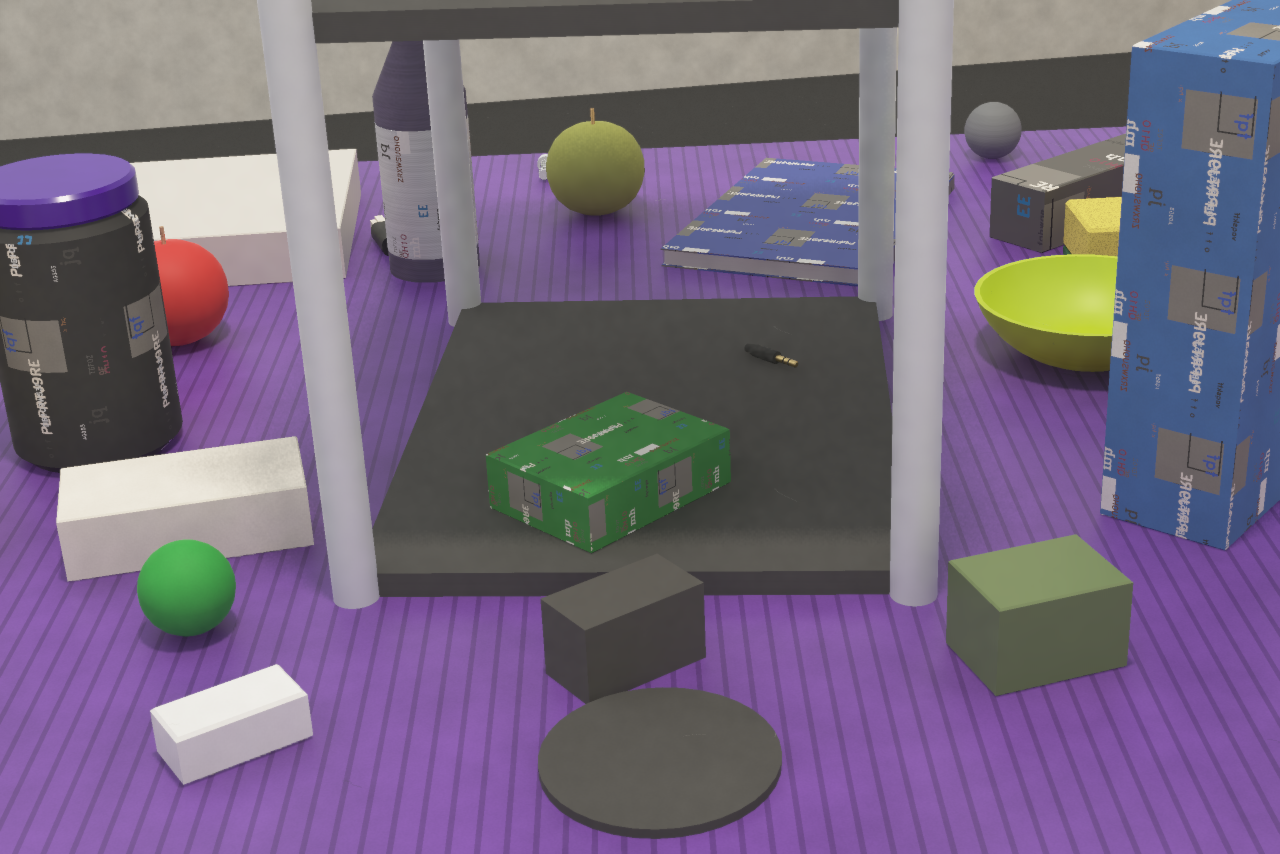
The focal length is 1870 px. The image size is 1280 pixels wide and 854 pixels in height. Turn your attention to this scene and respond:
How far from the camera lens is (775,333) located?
1.022 m

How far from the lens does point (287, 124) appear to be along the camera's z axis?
0.705 meters

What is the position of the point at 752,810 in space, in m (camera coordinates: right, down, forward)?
(0.039, 0.134, 0.654)

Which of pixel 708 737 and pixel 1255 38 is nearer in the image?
pixel 708 737

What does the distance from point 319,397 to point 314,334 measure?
0.090 feet

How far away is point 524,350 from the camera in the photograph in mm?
1016

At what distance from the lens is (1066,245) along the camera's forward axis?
3.733 feet

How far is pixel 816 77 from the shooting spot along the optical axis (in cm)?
411.3

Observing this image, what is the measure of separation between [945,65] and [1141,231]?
145 mm

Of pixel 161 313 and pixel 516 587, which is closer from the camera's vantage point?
pixel 516 587

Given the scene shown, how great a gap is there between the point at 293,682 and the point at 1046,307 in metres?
0.517

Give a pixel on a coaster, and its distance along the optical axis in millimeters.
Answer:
[659,763], 676 millimeters

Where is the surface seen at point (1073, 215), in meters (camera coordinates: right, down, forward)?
(0.258, -0.126, 1.117)

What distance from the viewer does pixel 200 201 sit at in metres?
1.208

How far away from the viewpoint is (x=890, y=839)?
2.089 ft

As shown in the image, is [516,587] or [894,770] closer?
[894,770]

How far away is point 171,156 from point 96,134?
275mm

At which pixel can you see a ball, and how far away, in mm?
(186, 587), 756 mm

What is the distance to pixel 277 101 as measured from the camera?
2.306 ft
